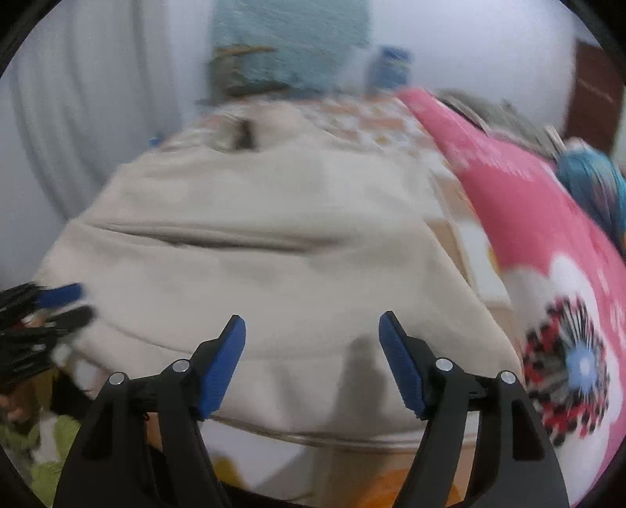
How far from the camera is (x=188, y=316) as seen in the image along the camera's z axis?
0.162m

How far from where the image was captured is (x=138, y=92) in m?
1.044

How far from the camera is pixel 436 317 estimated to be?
0.472 feet

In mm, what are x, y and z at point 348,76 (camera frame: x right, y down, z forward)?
(322, -1525, 1572)

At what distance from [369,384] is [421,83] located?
84.29 inches

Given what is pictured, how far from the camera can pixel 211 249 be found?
208 mm

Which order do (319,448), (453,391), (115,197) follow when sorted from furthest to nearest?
(115,197)
(319,448)
(453,391)

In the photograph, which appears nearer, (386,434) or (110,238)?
(386,434)

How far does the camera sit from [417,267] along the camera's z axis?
0.552ft

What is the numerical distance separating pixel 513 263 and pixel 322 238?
19.2 centimetres

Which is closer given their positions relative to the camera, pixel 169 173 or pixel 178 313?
pixel 178 313

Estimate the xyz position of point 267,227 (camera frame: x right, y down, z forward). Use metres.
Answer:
(-0.036, -0.026, 0.200)

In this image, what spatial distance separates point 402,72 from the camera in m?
1.323

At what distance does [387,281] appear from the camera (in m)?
0.168

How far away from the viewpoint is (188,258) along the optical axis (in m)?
0.193

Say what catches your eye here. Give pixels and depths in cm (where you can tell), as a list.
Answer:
- jacket (274, 274): 19.1 cm
- pink floral blanket (548, 254)

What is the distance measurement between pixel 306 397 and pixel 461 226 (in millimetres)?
209

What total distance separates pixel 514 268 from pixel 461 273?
0.239 feet
